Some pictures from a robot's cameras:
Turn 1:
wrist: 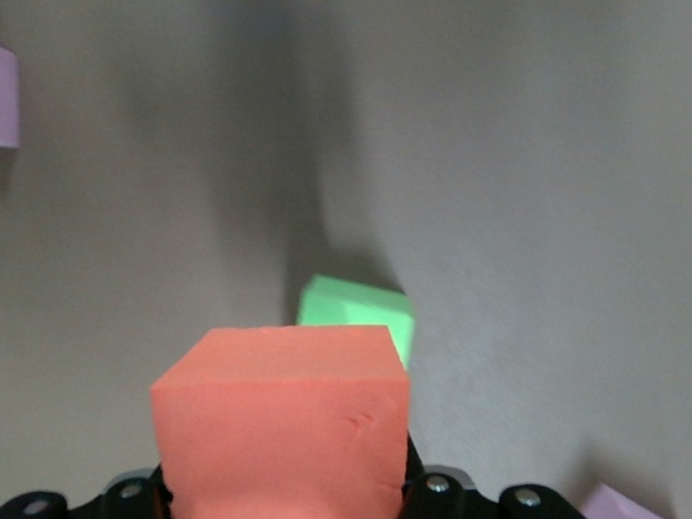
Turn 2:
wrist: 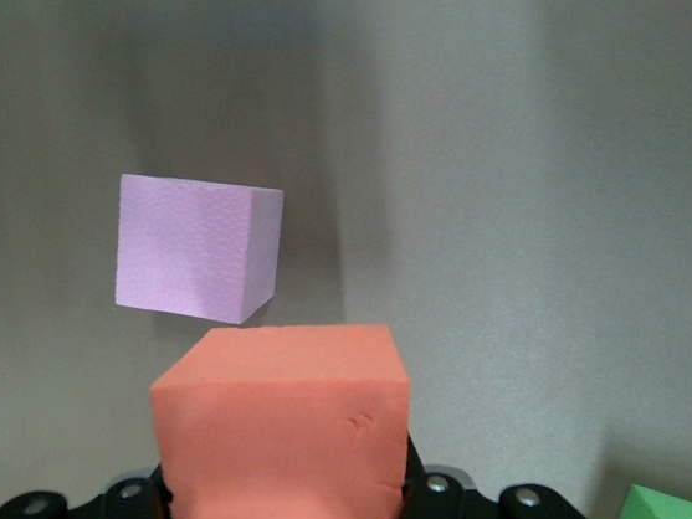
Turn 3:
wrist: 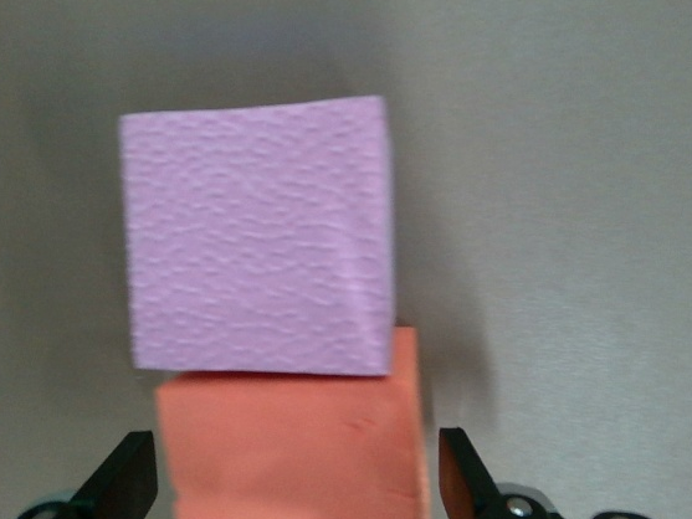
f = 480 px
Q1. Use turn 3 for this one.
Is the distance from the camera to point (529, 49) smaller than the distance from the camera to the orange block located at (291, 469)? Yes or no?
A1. No.

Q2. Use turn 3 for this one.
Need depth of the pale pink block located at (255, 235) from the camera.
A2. 10.5 cm.

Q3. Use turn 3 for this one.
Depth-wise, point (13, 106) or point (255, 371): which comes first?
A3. Point (255, 371).

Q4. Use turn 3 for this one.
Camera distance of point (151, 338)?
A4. 11.1 cm.

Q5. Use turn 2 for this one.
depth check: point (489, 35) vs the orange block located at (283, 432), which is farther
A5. Point (489, 35).

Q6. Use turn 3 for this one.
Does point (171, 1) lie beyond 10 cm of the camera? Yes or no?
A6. Yes.

